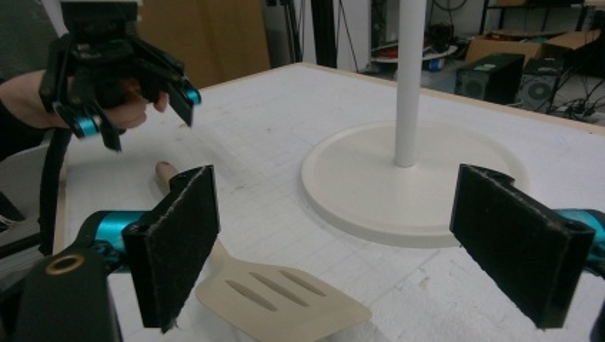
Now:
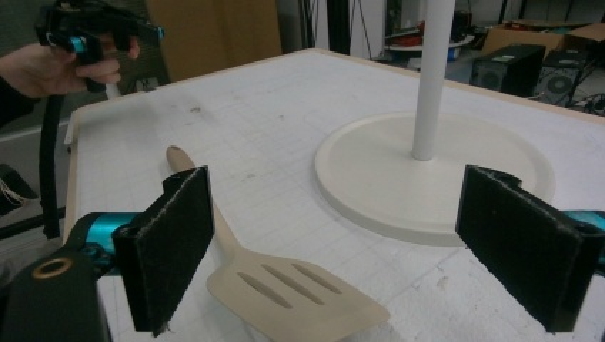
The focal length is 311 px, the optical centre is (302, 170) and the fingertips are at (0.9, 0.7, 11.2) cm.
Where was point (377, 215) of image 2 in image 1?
[361, 221]
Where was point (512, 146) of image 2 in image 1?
[490, 150]
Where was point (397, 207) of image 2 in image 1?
[381, 212]
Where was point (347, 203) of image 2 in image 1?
[332, 210]
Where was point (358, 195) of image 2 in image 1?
[343, 203]
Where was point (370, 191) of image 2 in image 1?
[354, 198]
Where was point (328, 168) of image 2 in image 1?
[315, 178]
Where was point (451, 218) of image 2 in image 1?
[433, 221]
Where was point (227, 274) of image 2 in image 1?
[216, 282]
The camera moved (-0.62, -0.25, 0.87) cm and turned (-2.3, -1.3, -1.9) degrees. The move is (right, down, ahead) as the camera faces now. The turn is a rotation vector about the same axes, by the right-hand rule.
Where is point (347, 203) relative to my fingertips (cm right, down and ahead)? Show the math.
Same point in image 1: (332, 210)
Lens distortion: small
Corrected for the turn = (332, 210) rotated by (2.3, 1.3, 1.9) degrees = (338, 199)
Disparity in x = 338 - 347 = -9 px, too small to triangulate
Depth: about 25.2 cm
Right of the camera = (x - centre x) * depth / focal length = (347 - 302) * 25.2 / 311 = 3.6 cm
Down from the camera = (y - centre y) * depth / focal length = (203 - 170) * 25.2 / 311 = 2.7 cm
From the fingertips = (right, down, depth) - fingertips = (3.6, 2.7, 25.2) - (0.9, 0.7, 11.2) = (2.7, 2.0, 14.0) cm
Between the fingers? no
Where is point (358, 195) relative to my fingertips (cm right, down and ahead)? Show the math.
Same point in image 1: (343, 203)
Lens distortion: small
Corrected for the turn = (343, 203) rotated by (2.3, 1.3, 1.9) degrees = (349, 192)
Disparity in x = 349 - 358 = -9 px, too small to triangulate
Depth: about 25.8 cm
Right of the camera = (x - centre x) * depth / focal length = (358 - 302) * 25.8 / 311 = 4.6 cm
Down from the camera = (y - centre y) * depth / focal length = (195 - 170) * 25.8 / 311 = 2.1 cm
From the fingertips = (right, down, depth) - fingertips = (4.6, 2.1, 25.8) - (0.9, 0.7, 11.2) = (3.7, 1.4, 14.6) cm
Between the fingers? no
